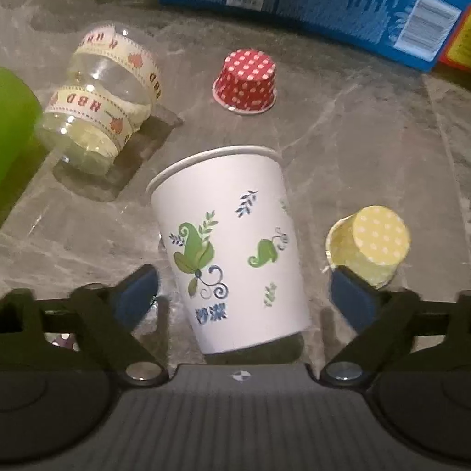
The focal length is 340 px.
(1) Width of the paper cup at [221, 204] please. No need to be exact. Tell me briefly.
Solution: The paper cup at [221, 204] is approximately 52 millimetres in width.
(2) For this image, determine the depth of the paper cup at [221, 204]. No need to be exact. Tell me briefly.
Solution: Along the camera's viewing axis, the paper cup at [221, 204] is 130 millimetres out.
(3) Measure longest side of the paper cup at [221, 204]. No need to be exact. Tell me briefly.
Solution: Measured along its longest side, the paper cup at [221, 204] is about 77 millimetres.
